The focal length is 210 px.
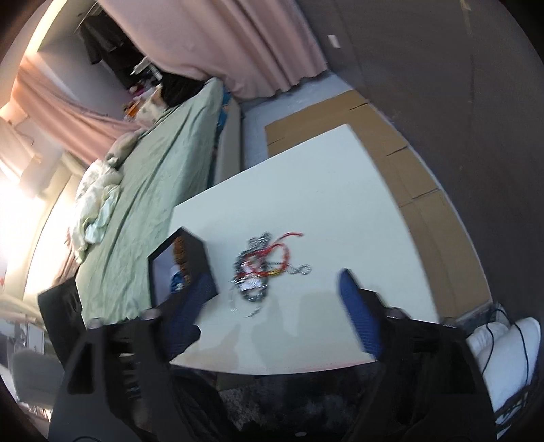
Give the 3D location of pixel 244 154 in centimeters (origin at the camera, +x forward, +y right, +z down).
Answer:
(129.8, -18.1, -41.1)

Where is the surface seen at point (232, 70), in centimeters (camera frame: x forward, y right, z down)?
(132.0, -31.6, -116.1)

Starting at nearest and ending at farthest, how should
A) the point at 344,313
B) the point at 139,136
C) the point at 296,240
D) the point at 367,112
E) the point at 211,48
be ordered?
the point at 344,313
the point at 296,240
the point at 367,112
the point at 211,48
the point at 139,136

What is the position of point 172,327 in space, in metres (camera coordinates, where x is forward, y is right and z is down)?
(0.069, -0.041, 0.044)

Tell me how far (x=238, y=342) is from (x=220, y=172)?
71.3cm

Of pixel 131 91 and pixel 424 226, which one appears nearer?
pixel 424 226

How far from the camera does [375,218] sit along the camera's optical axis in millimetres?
239

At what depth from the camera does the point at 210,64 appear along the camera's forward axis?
120.4 cm

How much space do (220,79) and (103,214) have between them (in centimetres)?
126.3

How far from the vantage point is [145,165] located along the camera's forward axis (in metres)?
0.896

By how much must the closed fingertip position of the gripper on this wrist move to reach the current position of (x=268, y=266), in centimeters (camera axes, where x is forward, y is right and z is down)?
(15.4, -0.8, 2.9)

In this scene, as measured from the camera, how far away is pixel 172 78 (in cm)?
120.2

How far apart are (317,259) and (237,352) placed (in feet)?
0.533

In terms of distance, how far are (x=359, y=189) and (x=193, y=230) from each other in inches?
12.53

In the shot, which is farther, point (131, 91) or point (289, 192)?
point (131, 91)

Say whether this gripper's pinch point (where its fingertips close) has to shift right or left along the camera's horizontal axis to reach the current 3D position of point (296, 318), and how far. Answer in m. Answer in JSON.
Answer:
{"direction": "right", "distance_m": 0.027}

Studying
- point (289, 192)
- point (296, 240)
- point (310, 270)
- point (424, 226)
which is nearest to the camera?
point (310, 270)

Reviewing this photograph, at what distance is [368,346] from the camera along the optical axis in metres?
0.069

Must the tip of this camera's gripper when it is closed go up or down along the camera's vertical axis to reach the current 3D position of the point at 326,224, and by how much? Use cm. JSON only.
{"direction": "up", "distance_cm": 2.9}

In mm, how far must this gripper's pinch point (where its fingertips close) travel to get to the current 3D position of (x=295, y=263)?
141

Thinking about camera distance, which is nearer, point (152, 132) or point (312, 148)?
point (312, 148)

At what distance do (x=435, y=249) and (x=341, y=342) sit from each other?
0.554 meters

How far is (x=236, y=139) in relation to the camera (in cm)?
117.5

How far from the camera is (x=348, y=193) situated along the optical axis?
0.908 ft

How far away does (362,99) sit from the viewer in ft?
3.436

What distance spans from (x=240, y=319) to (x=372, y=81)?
1.107 m

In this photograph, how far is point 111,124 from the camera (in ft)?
4.570
